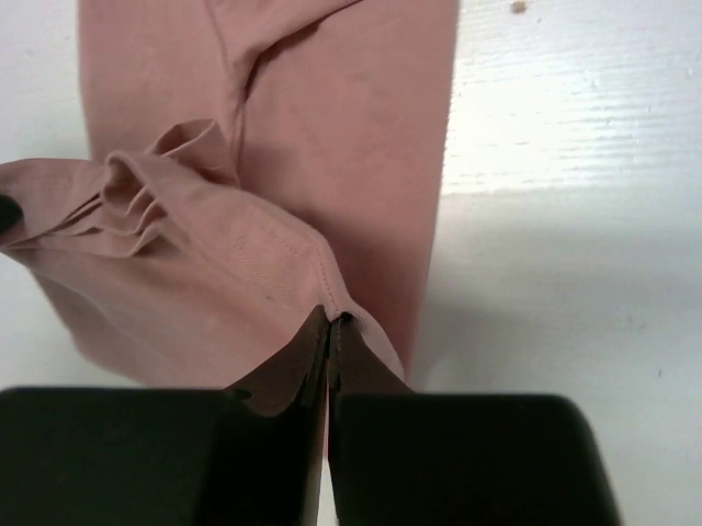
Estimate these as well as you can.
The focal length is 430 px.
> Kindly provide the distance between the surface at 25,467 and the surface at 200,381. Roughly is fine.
25cm
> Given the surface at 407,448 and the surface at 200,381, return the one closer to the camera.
the surface at 407,448
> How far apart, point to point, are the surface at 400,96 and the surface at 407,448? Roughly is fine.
21cm
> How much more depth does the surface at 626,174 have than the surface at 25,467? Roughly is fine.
16cm
